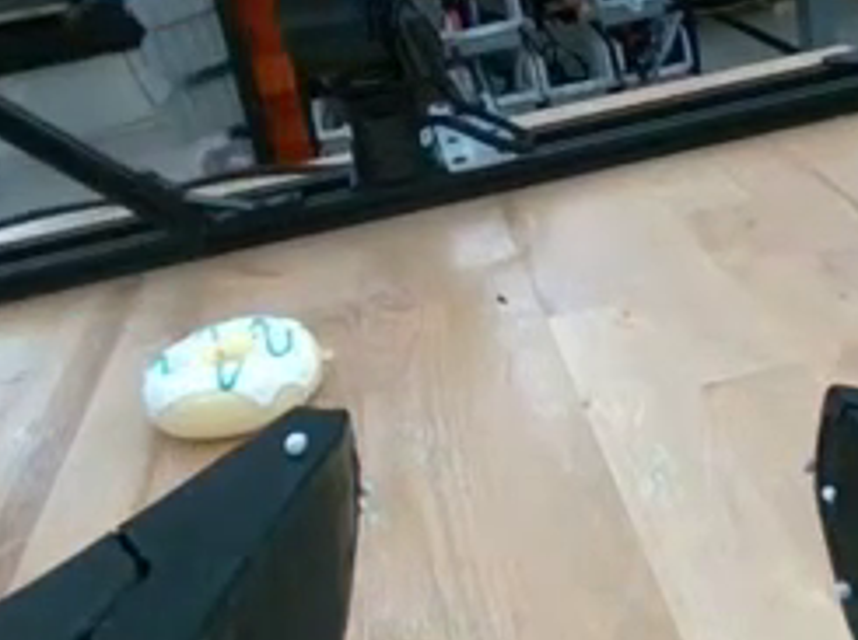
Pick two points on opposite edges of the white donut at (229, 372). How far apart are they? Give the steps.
Real size ≈ 8.3 cm
Opposite edges: (143, 413), (319, 343)
Apparent size = √((319 - 143)² + (413 - 343)²) = 189 px
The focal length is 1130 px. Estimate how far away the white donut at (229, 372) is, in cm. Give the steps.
Depth = focal length · real size / apparent size = 1130 · 8.3 / 189 = 49.6 cm
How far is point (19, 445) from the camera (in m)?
0.53
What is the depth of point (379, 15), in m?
0.69
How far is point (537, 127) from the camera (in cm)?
77.2
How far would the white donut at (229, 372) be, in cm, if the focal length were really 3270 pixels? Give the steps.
Depth = focal length · real size / apparent size = 3270 · 8.3 / 189 = 143.6 cm
